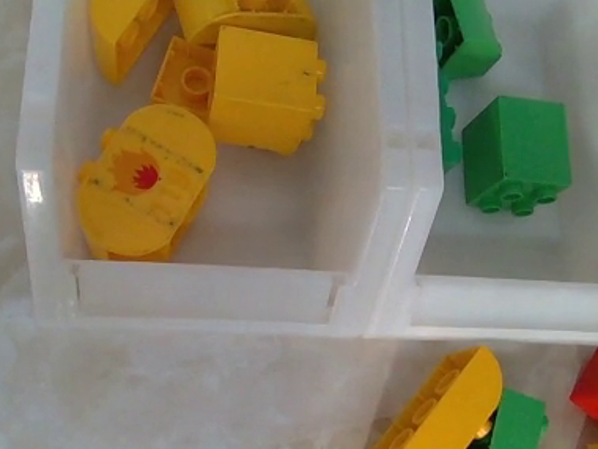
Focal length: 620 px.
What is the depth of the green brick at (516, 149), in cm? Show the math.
True size ≈ 5.0 cm
Opposite edges: (516, 98), (516, 215)
Size in pixels = 215 − 98 = 117 px
Depth = focal length × true size ÷ size in pixels = 620 × 5.0 ÷ 117 = 26.5 cm
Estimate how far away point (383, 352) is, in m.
0.269
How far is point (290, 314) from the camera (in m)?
0.225
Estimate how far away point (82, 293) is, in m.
0.212
